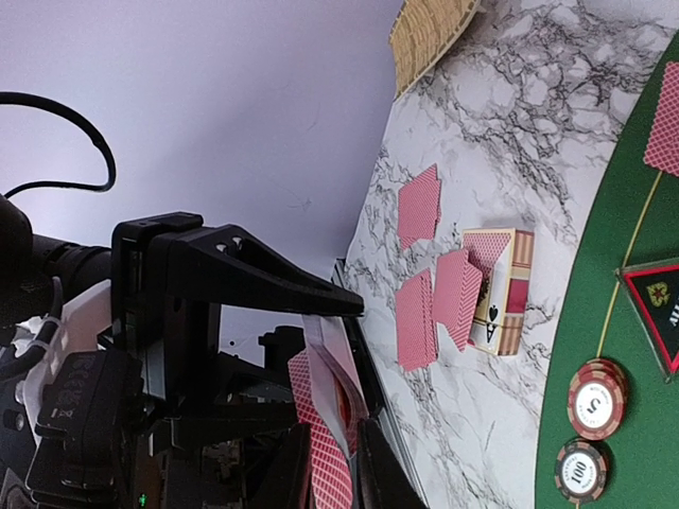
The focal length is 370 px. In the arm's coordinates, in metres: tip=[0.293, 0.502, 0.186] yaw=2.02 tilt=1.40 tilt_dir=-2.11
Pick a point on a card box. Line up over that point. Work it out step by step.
Card box: pixel (499, 292)
Where the gripper would land: (625, 394)
Error right in the picture ≈ -0.073 m
Error up in the picture ≈ 0.091 m
Picture right, in the arm's axes = (cos(yaw), sin(yaw)) = (cos(2.02), sin(2.02)) = (-0.434, 0.901)
Picture up, in the arm's axes = (-sin(yaw), cos(yaw)) = (-0.901, -0.434)
Move = error right · picture right + error up · picture up = -0.073 · (-0.434, 0.901) + 0.091 · (-0.901, -0.434) = (-0.050, -0.105) m
Goal = tip + move = (0.293, 0.502) + (-0.050, -0.105) = (0.243, 0.397) m
Distance to move = √((-0.050)² + (-0.105)²) = 0.116 m
Lined up before the move (within 0.02 m)? 0.116 ≥ 0.02, so no
